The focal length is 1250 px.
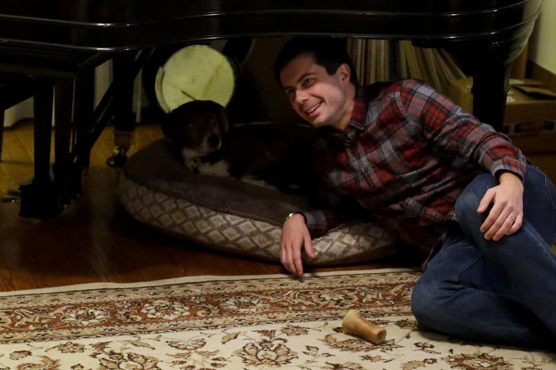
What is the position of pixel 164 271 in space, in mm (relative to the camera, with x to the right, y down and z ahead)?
(-301, 228, 3301)

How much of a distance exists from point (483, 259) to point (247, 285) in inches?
24.3

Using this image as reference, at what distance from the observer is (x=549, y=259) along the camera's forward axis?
9.15ft

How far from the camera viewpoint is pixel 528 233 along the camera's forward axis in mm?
2810

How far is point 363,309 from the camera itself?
3070mm

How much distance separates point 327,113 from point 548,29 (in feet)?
6.39

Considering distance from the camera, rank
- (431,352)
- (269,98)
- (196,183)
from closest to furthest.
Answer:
(431,352) → (196,183) → (269,98)

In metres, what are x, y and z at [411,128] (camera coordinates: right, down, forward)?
(0.32, -0.14, 3.05)

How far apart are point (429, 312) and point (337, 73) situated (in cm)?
63

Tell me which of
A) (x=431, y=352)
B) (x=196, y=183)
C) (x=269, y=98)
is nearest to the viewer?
(x=431, y=352)

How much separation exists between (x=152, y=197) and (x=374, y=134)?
725 millimetres

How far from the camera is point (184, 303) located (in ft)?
10.1

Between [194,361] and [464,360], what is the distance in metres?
0.61

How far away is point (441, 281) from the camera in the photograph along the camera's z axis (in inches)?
115

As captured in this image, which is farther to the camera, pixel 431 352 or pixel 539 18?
pixel 539 18

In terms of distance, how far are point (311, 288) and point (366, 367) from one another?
1.51 ft

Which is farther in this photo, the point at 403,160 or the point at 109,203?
the point at 109,203

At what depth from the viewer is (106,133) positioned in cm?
448

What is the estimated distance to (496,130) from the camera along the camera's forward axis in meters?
3.41

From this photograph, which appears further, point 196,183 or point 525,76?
point 525,76

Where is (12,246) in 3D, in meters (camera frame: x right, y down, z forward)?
(-0.73, 0.17, 3.40)

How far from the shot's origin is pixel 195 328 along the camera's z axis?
2.93 meters

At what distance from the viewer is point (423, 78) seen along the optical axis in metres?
4.32
